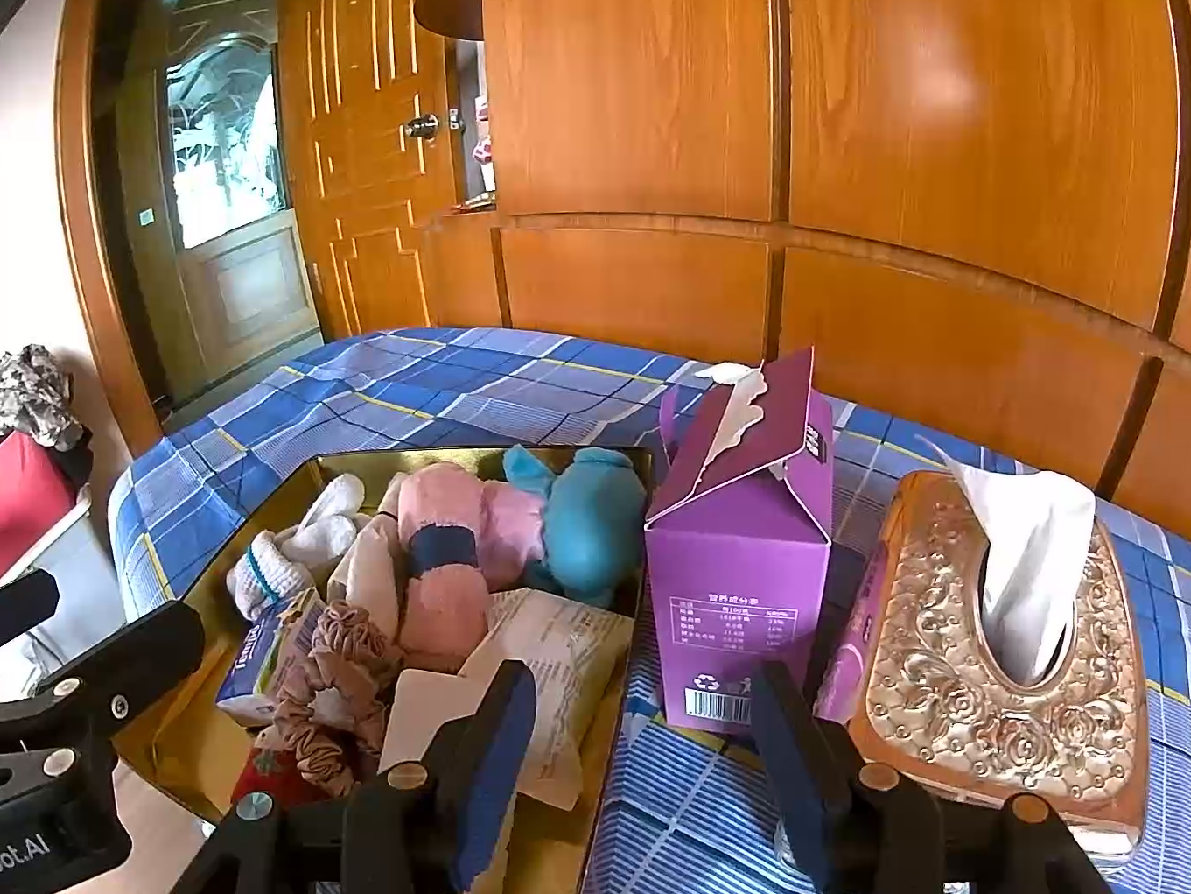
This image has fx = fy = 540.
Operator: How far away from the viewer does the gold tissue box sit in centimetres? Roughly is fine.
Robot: 14 centimeters
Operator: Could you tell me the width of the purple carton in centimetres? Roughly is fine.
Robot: 6 centimeters
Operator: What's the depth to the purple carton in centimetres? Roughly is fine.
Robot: 17 centimeters
